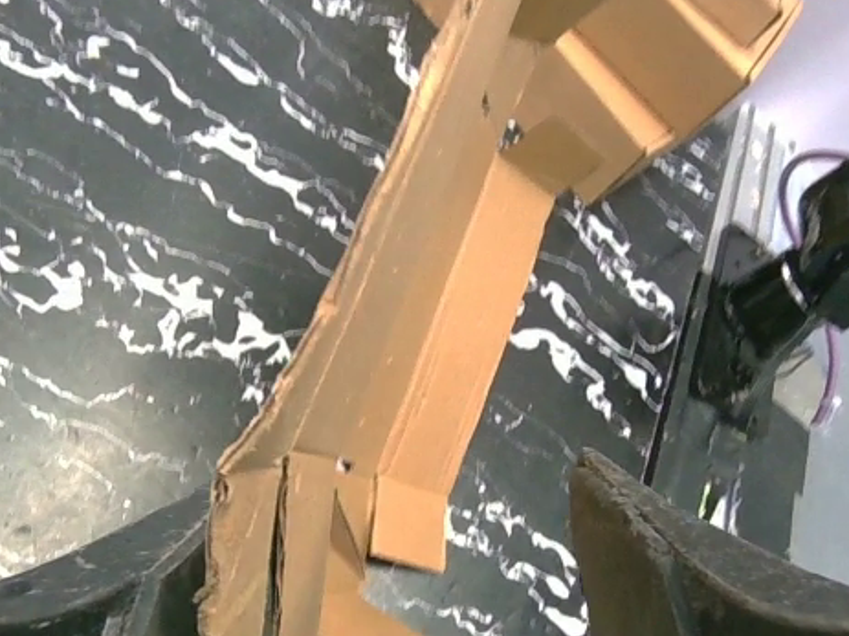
Q: The thin cardboard at x=657, y=39 sideways from the fingers: how far? Answer in a sentence.
A: For the fingers to line up with the thin cardboard at x=657, y=39, the hand should shift 14.6 cm to the right.
Q: how far ahead along the gripper direction is the thin cardboard at x=657, y=39
Answer in a sentence.
A: Along where the gripper points, the separation between its tips and the thin cardboard at x=657, y=39 is 40.0 cm.
